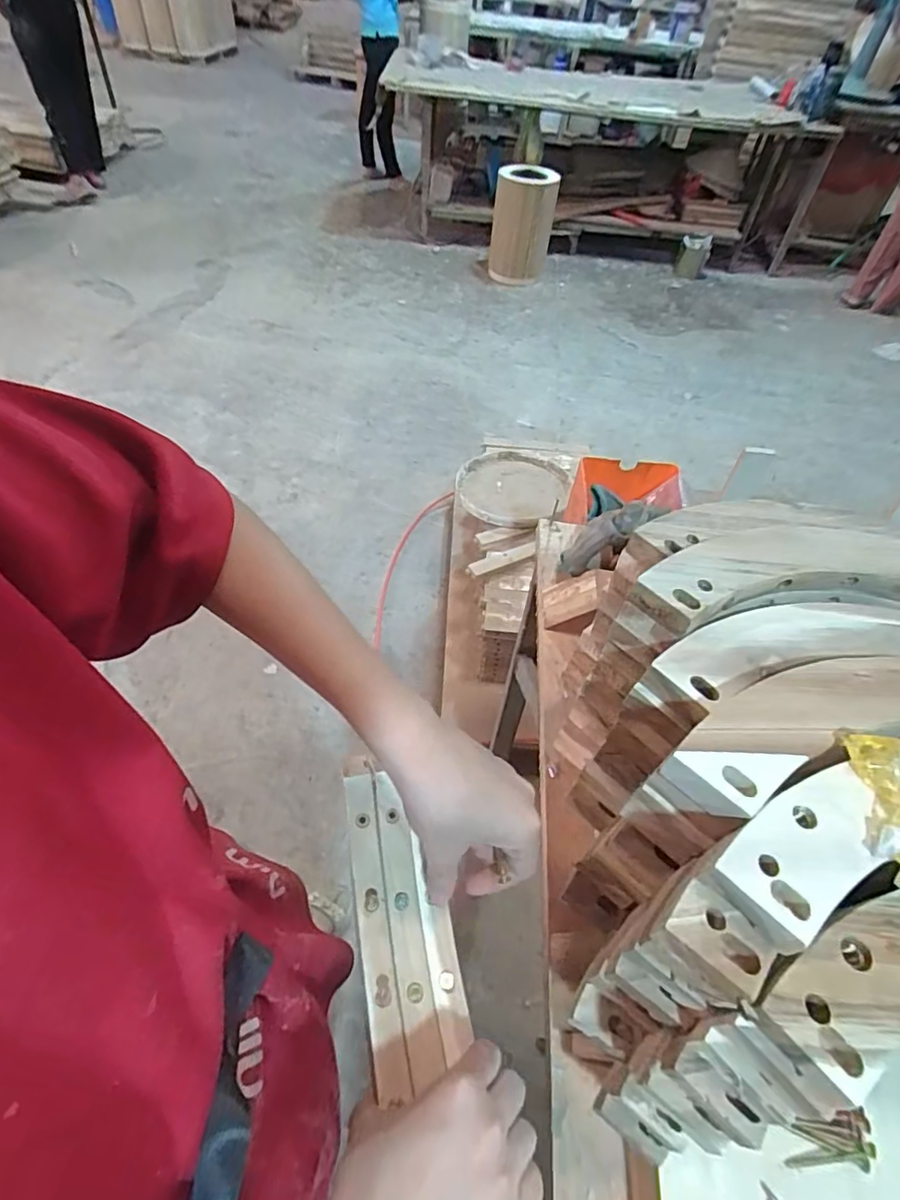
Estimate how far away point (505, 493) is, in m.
1.514
